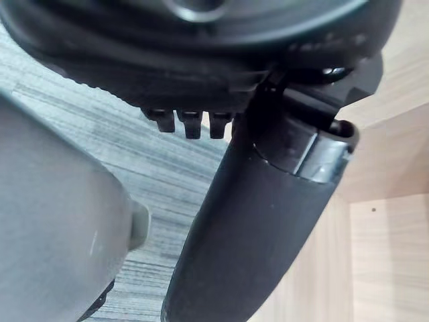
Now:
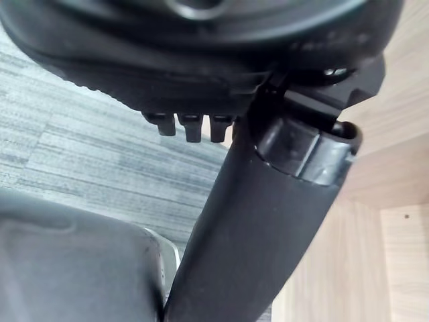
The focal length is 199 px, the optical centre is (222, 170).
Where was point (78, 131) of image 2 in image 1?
[50, 94]
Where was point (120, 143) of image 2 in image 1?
[95, 112]
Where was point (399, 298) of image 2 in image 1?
[361, 287]
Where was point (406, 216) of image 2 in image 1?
[373, 209]
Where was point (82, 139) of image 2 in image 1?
[55, 103]
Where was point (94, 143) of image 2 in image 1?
[67, 108]
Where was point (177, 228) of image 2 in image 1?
[149, 203]
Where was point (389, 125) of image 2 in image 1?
[359, 108]
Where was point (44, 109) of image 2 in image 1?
[17, 68]
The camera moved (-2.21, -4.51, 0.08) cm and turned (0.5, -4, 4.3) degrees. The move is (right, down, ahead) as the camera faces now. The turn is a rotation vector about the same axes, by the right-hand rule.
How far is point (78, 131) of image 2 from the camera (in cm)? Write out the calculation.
In image 1: (50, 94)
Lens distortion: small
Without the rotation = (50, 94) rotated by (-0.5, 4, -4.3) degrees = (69, 112)
Shift in y = 112 - 131 = -19 px
Pixels from centre = 112 - 170 = -58 px
Depth = (focal length * move down - pixels from centre * move ahead) / shift = (199 * (-4.51) - (-58) * 0.08) / (-19) = (-897.49 - (-4.64)) / (-19) = -892.85 / (-19) = 47.0 cm
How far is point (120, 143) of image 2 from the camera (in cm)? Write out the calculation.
In image 1: (95, 112)
Lens distortion: small
Without the rotation = (95, 112) rotated by (-0.5, 4, -4.3) degrees = (110, 125)
Shift in y = 125 - 143 = -18 px
Pixels from centre = 125 - 170 = -45 px
Depth = (focal length * move down - pixels from centre * move ahead) / shift = (199 * (-4.51) - (-45) * 0.08) / (-18) = (-897.49 - (-3.6)) / (-18) = -893.89 / (-18) = 49.7 cm
